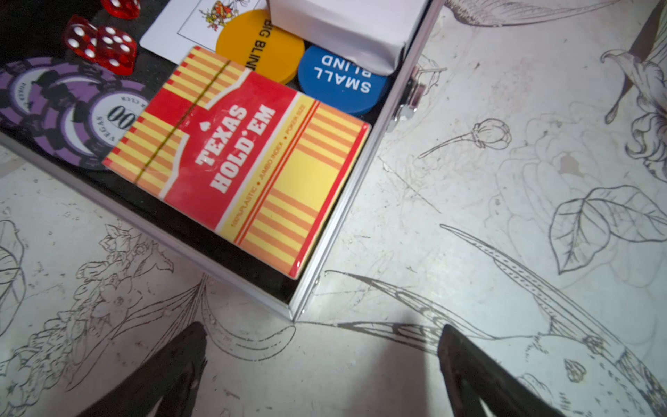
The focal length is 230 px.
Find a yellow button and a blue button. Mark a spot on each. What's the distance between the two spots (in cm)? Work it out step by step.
Yellow button: at (255, 44), depth ≈ 12.4 cm
Blue button: at (334, 81), depth ≈ 11.3 cm
Difference across the image ≈ 4.8 cm
Depth difference = 12.4 - 11.3 = 1.1 cm
Total distance = sqrt(difference across the image^2 + depth difference^2) = sqrt(4.8^2 + 1.1^2) = 4.9 cm
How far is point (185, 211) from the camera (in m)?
0.09
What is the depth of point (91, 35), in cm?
12.1
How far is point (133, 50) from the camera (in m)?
0.13
